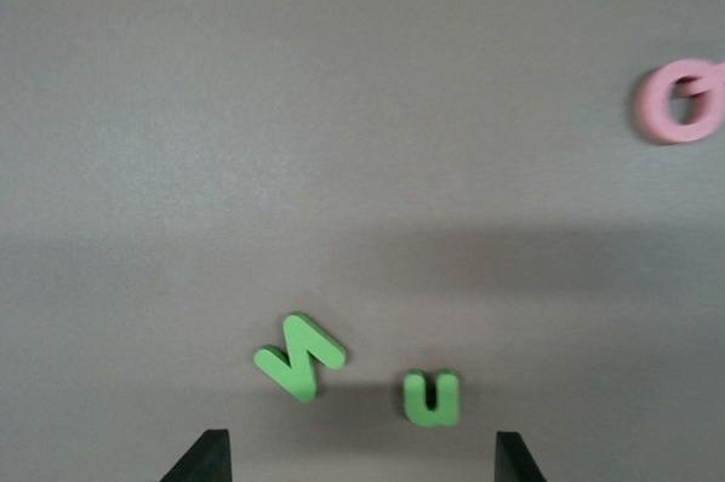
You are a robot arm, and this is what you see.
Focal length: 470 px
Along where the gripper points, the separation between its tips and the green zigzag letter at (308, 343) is 1.7 inches.
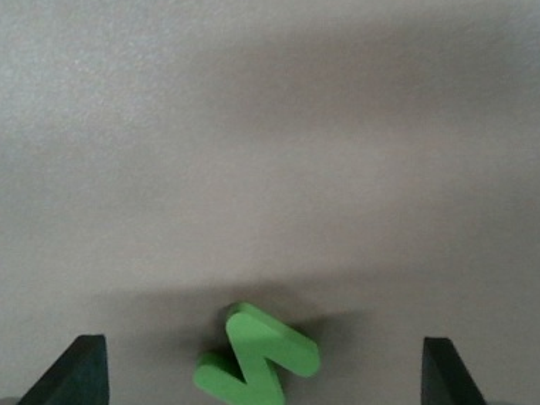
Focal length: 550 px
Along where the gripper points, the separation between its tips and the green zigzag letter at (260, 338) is 0.2 inches.
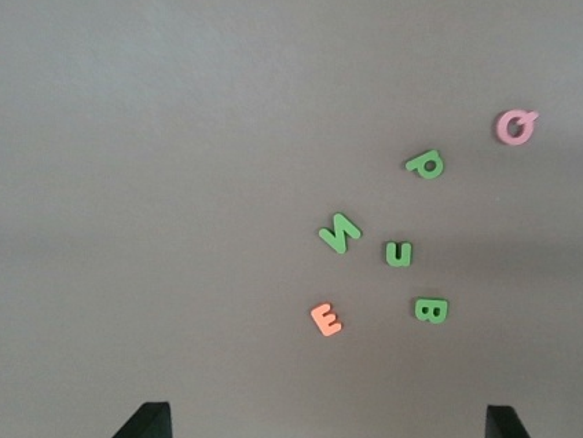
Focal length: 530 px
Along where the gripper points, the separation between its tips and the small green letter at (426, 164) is 14.0 inches.
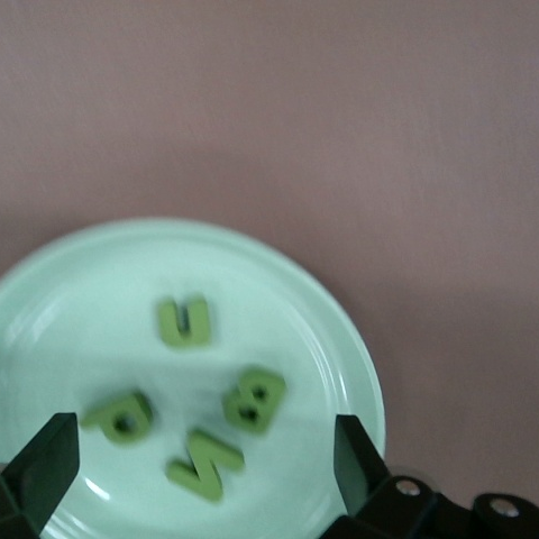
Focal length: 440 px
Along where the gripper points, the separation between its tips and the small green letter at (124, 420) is 1.9 inches.
